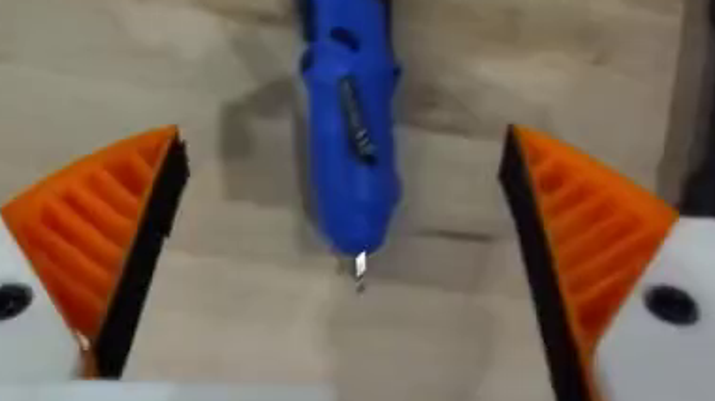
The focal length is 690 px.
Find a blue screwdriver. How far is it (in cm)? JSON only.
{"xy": [347, 76], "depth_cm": 36.5}
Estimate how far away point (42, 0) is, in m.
0.388
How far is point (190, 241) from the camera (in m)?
0.400
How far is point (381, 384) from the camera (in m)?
0.415
